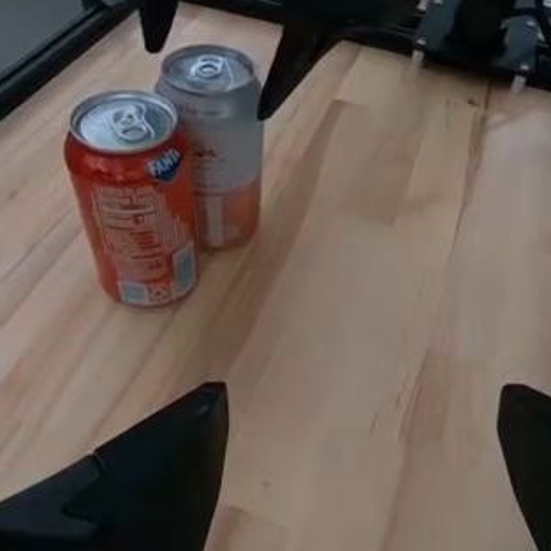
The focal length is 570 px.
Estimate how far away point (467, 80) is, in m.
0.593
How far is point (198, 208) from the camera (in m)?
0.375
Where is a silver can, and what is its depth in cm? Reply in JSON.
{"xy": [210, 85], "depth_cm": 32.1}
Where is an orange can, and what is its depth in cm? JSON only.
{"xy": [127, 143], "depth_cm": 28.2}
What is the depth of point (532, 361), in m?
0.374
